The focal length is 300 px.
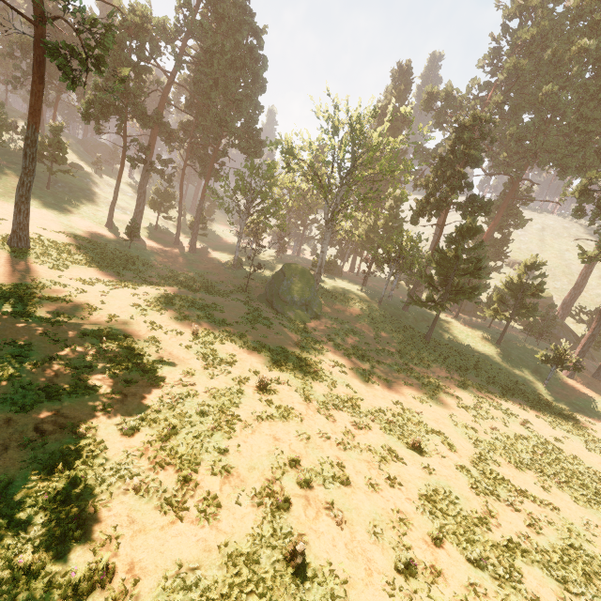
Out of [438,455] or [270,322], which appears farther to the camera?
[270,322]

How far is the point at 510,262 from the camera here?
71375 mm

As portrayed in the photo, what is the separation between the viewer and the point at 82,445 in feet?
33.0

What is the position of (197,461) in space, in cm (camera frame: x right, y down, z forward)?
(-371, 581, 1084)

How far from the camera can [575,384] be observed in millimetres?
34188

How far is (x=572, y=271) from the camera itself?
229 ft

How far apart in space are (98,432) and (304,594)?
27.7 ft

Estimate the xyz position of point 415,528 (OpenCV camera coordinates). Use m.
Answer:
(4.29, 8.49, 11.20)

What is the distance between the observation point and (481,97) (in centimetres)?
5288

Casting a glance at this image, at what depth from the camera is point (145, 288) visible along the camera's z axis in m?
25.7

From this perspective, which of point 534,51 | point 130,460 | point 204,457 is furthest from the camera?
point 534,51

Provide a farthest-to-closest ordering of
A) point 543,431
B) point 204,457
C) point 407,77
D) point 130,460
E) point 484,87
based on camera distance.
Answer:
point 407,77, point 484,87, point 543,431, point 204,457, point 130,460

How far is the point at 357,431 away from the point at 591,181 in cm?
3860

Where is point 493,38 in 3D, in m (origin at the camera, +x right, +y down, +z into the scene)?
(30.78, -41.87, 47.94)

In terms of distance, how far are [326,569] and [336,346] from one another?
19632 mm

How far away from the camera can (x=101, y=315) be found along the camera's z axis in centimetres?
1867

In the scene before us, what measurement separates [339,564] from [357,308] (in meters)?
29.6

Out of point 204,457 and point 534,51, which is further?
point 534,51

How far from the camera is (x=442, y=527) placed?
11625mm

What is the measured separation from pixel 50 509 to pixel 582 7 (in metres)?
71.9

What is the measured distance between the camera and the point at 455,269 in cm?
3275

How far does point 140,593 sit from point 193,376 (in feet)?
30.9

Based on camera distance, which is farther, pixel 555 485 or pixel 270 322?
pixel 270 322
